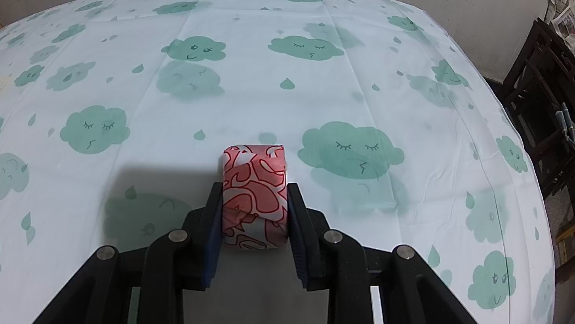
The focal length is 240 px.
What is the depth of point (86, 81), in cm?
19.6
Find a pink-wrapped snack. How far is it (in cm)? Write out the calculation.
Position in the image: (254, 179)
Endpoints: (223, 197), (286, 197)
Size in the image = 286 - 223 = 63 px
Physical size ≈ 2.8 cm
Depth = focal length × physical size / size in the image = 240 × 2.8 / 63 = 10.7 cm
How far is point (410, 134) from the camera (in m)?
0.159
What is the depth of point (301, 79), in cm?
19.5
